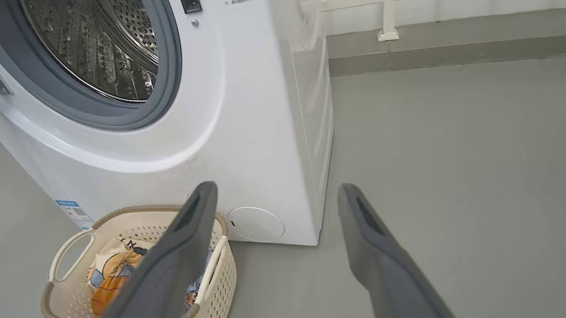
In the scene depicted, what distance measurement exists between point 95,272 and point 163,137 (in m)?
0.248

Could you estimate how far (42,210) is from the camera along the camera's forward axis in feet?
2.716

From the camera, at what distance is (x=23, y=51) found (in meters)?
0.437

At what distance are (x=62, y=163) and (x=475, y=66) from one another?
3.702 ft

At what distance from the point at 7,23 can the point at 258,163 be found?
0.422 metres

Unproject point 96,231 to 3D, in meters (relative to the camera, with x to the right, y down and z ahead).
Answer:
(-0.336, 0.133, 0.547)

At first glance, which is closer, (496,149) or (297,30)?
(297,30)

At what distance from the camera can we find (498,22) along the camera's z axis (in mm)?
1005

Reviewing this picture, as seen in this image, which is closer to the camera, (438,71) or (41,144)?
(41,144)

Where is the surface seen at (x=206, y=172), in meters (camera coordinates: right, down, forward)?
(-0.120, 0.022, 0.483)

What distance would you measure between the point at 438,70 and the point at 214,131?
86.0 centimetres

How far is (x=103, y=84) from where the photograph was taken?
1.758 feet

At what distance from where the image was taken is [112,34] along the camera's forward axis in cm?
64.3

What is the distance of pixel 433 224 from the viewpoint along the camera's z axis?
22.74 inches

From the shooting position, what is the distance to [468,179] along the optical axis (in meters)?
0.639

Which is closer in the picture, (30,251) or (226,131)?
(226,131)

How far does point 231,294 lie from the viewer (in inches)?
20.48

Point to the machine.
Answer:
(244, 104)
